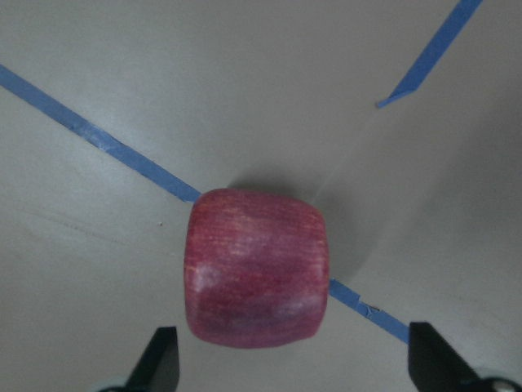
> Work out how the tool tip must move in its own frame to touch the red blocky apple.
left by 14 millimetres; up by 33 millimetres; forward by 7 millimetres
